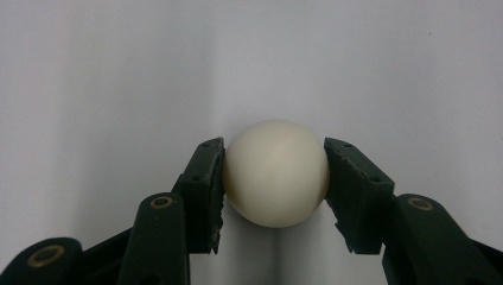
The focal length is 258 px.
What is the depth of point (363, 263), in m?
0.110
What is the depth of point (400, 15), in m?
0.130
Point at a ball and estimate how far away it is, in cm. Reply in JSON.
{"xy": [275, 172], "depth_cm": 7.3}
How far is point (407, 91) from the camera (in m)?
0.123
